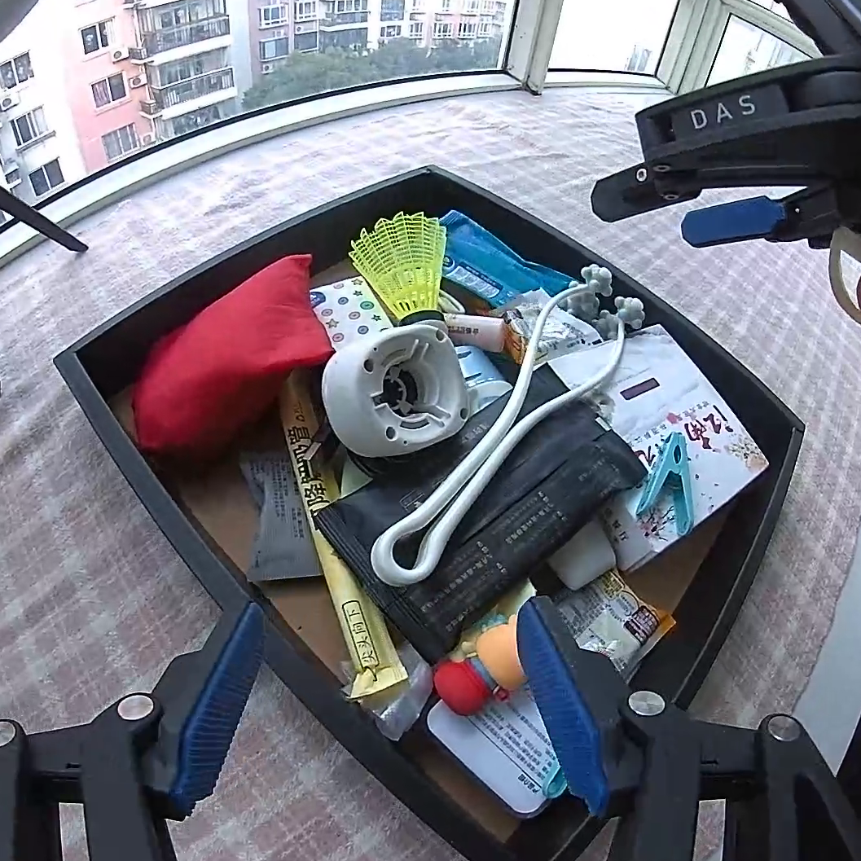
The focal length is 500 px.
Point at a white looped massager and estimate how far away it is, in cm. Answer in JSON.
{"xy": [463, 466], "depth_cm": 20.3}
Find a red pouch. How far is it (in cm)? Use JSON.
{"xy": [229, 362], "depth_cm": 21.6}
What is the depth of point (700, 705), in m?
0.209
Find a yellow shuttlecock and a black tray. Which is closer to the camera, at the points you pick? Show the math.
Yellow shuttlecock: at (404, 260), depth ≈ 27.2 cm
Black tray: at (155, 443), depth ≈ 22.9 cm
Depths: 22.9 < 27.2
Answer: black tray
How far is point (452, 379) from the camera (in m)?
0.207
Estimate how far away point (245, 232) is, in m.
0.367
